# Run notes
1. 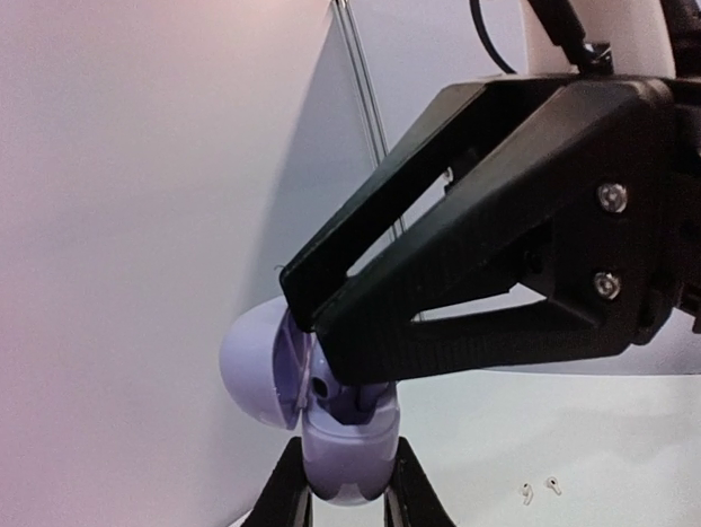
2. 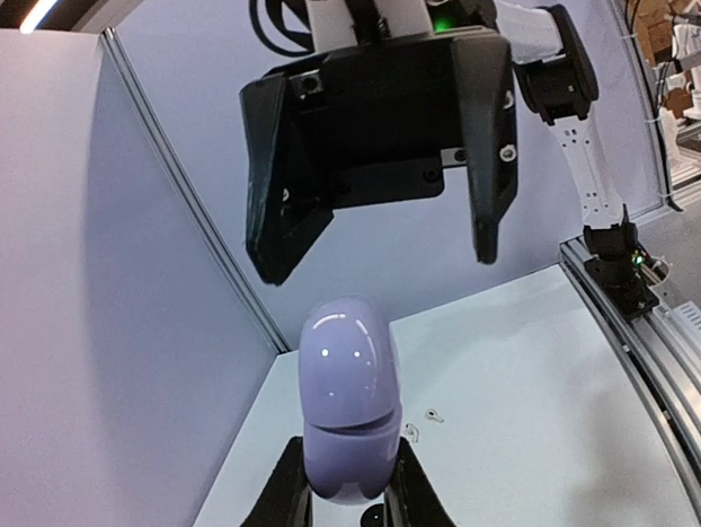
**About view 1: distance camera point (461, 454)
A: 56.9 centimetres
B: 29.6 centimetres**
A

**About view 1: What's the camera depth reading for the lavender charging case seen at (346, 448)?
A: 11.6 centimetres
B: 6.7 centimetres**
B

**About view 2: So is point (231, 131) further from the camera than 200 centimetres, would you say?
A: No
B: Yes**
A

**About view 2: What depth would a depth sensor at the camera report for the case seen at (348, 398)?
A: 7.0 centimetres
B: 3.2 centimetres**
A

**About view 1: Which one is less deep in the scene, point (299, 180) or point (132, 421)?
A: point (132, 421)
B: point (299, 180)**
A

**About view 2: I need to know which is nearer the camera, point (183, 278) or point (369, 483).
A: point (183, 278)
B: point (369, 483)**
B

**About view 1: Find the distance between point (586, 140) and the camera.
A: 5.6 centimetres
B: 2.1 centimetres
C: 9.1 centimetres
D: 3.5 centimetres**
A

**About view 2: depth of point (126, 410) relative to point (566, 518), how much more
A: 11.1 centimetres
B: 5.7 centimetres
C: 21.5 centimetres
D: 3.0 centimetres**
C

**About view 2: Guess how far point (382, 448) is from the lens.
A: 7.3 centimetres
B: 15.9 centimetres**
A

